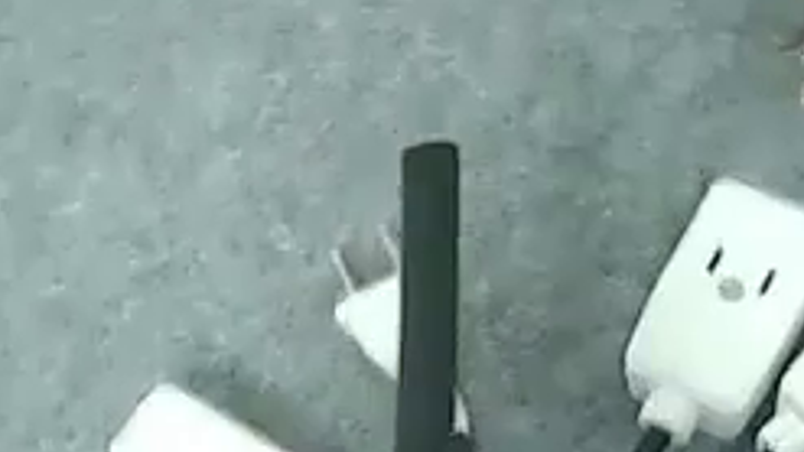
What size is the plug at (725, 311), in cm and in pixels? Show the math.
Actual size ~ 5.6 cm
Edges: (666, 430), (781, 201)
Apparent size = sqrt((781 - 666)**2 + (430 - 201)**2) = 256 px
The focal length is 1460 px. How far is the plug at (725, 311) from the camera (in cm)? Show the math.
Distance from the camera = focal length * actual size / apparent size = 1460 * 5.6 / 256 = 31.9 cm
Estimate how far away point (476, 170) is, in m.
0.351
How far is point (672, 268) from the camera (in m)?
0.318
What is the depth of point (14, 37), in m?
0.385
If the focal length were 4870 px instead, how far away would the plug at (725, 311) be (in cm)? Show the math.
Distance from the camera = focal length * actual size / apparent size = 4870 * 5.6 / 256 = 106.5 cm
